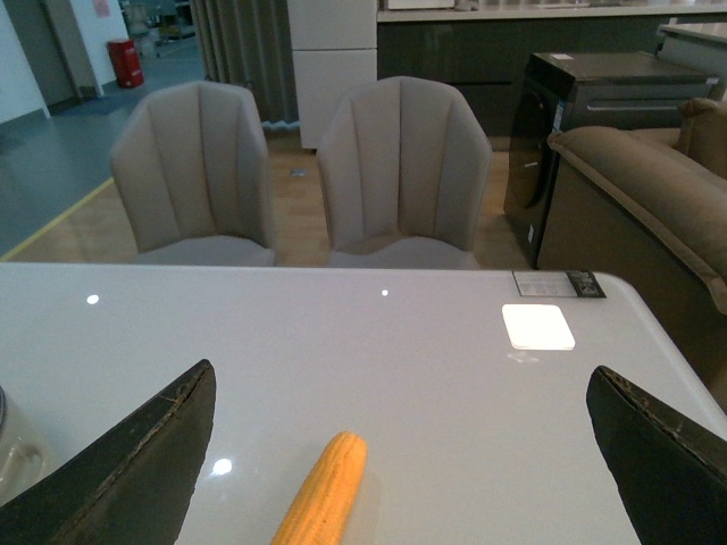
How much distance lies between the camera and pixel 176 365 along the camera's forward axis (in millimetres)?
608

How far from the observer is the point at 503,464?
47.1 cm

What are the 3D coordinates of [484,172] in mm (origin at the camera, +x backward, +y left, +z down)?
(-1097, -293, -258)

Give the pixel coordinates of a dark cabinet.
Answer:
[591,102]

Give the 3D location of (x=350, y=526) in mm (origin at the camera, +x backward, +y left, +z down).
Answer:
(-412, 12, 228)

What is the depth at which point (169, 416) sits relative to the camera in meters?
0.08

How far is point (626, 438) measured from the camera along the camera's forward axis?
8.6 centimetres

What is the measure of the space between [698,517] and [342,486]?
1.189 ft

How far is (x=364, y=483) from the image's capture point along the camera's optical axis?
44.9cm

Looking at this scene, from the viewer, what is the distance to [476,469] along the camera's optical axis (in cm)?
46.6

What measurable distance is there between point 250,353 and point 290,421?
0.472 feet

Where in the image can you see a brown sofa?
[648, 217]

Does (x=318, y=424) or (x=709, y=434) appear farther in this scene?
(x=318, y=424)

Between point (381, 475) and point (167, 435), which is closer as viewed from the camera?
point (167, 435)

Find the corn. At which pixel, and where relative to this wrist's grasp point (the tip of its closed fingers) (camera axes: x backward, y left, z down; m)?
[323, 491], offset (-0.286, 0.043, 0.161)

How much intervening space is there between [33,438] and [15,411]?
0.03 meters

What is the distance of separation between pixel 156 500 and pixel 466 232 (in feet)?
3.78

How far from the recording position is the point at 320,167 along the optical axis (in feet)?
3.64

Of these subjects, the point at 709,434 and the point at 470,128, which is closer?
the point at 709,434

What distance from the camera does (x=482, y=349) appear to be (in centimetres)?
62.7
